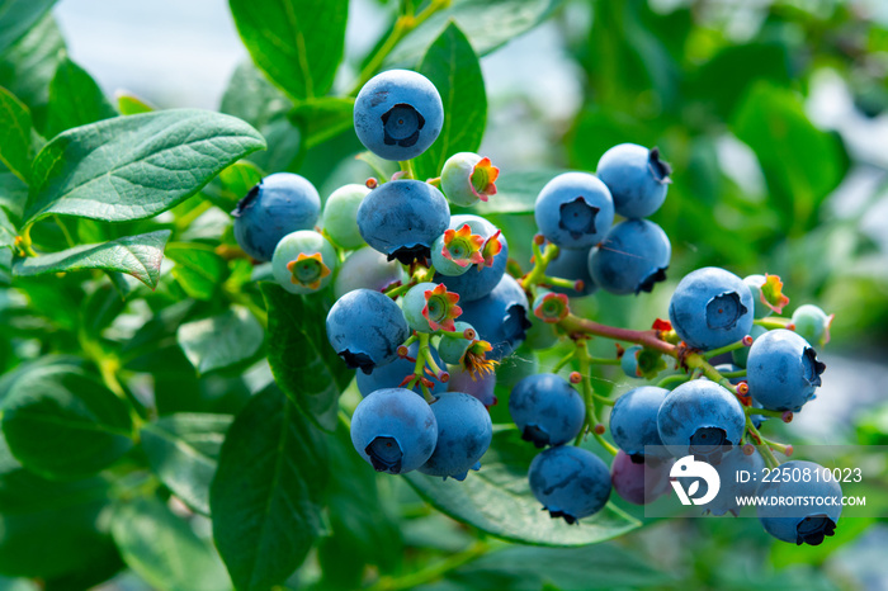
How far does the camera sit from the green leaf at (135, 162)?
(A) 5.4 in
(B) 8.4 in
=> B
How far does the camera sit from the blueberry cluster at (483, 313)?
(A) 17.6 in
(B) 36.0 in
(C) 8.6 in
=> C
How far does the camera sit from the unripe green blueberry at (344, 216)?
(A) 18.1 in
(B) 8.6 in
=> B
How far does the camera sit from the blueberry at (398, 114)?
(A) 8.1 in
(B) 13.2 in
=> A
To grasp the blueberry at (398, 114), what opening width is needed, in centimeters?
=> 1.6 cm
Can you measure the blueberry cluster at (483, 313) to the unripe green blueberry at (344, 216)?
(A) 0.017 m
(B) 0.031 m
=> B
